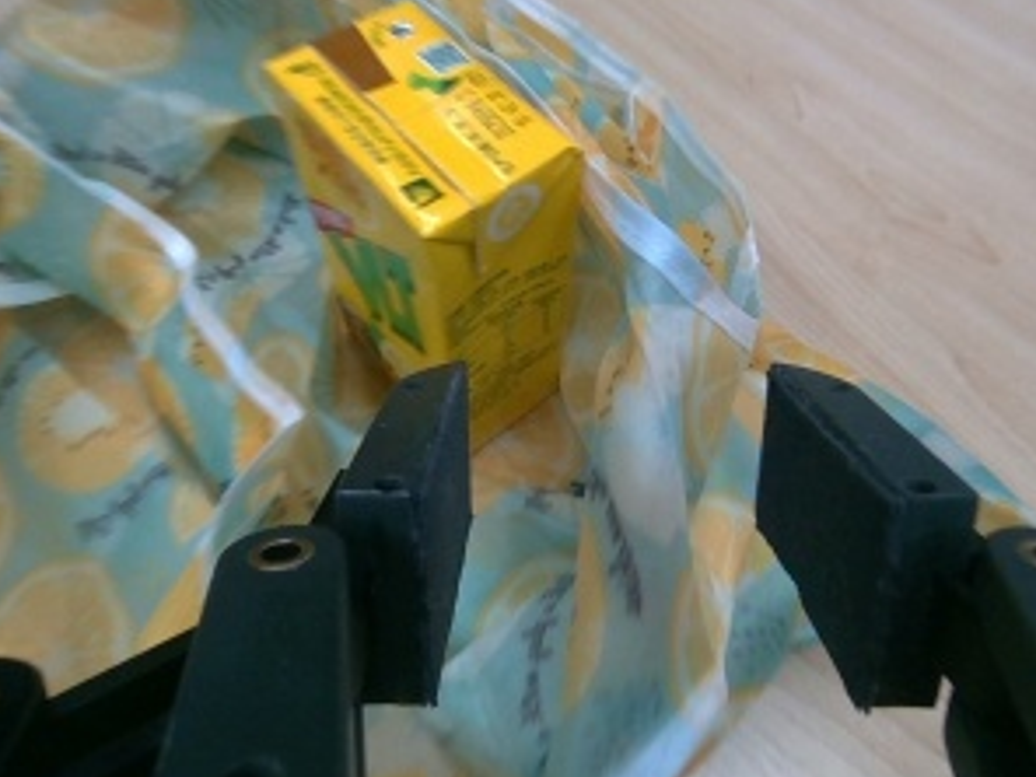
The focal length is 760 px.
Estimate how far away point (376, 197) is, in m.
0.153
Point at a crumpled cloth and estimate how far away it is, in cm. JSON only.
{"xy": [36, 376], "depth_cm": 22.6}
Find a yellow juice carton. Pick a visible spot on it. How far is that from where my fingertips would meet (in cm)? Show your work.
Where the fingertips would meet: at (612, 418), depth: about 11.2 cm
Yellow juice carton: at (439, 218), depth: about 14.6 cm
Ahead = object depth - fingertip depth = 14.6 - 11.2 = 3.4 cm
Right of the fingertips: about -3.0 cm
Down from the fingertips: about -3.6 cm
Distance = sqrt(ahead^2 + right^2 + down^2) = sqrt(3.4^2 + (-3.0)^2 + (-3.6)^2) = 5.8 cm
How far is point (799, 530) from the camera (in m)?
0.088
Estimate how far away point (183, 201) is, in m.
0.259
